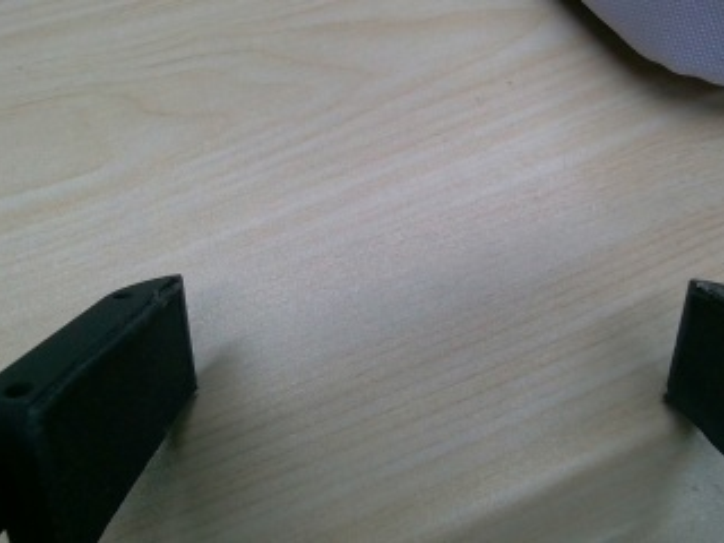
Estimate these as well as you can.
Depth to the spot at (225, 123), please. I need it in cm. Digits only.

13.2

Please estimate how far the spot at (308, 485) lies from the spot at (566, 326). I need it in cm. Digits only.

6.3

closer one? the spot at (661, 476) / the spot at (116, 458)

spot at (116, 458)

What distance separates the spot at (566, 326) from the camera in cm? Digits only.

10.4

